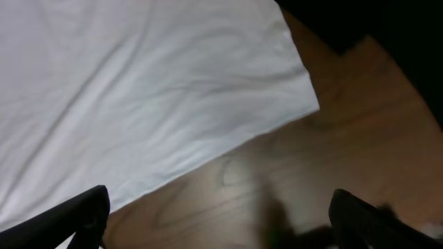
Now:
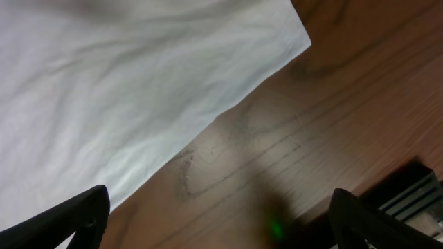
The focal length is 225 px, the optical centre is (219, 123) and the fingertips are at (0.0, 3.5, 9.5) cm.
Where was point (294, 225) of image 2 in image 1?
[288, 233]
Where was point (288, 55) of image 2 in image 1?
[304, 111]
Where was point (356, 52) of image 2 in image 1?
[347, 118]
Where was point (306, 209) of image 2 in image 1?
[299, 222]
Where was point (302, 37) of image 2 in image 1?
[313, 103]
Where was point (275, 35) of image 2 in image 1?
[297, 98]
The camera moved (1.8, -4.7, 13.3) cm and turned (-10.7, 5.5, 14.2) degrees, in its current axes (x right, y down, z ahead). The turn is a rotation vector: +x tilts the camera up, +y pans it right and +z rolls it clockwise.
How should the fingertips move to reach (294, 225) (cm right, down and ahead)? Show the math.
Match in image 1: (288, 233)
Lens distortion: small
Without the rotation = (288, 233) rotated by (10.7, -5.5, -14.2) degrees = (279, 167)
Shift in y = 167 − 225 = -58 px
Pixels from centre = 167 − 123 = 44 px
Depth = (focal length × move down − pixels from centre × move ahead) ÷ shift = (225 × (-4.7) − 44 × 13.3) ÷ (-58) = (-1057.5 − 585.2) ÷ (-58) = -1642.7 ÷ (-58) = 28.3 cm
Right of the camera ≈ 9.5 cm
Down from the camera ≈ 13.0 cm
From the fingertips = (right, down, depth) − fingertips = (9.5, 13.0, 28.3) − (0.0, 3.5, 9.5) = (9.5, 9.5, 18.8) cm
Between the fingers? no
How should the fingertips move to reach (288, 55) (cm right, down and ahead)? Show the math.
Match in image 1: (304, 111)
Lens distortion: small
Without the rotation = (304, 111) rotated by (10.7, -5.5, -14.2) degrees = (272, 51)
Shift in x = 272 − 288 = -16 px
Pixels from centre = 272 − 219 = 53 px
Depth = (focal length × move right − pixels from centre × move ahead) ÷ shift = (225 × 1.8 − 53 × 13.3) ÷ (-16) = (405 − 704.9) ÷ (-16) = -299.9 ÷ (-16) = 18.7 cm
Right of the camera = (x − centre x) × depth ÷ focal length = (288 − 219) × 18.7 ÷ 225 = 5.7 cm
Down from the camera = (y − centre y) × depth ÷ focal length = (55 − 123) × 18.7 ÷ 225 = -5.7 cm
From the fingertips = (right, down, depth) − fingertips = (5.7, -5.7, 18.7) − (0.0, 3.5, 9.5) = (5.7, -9.2, 9.2) cm
Between the fingers? no
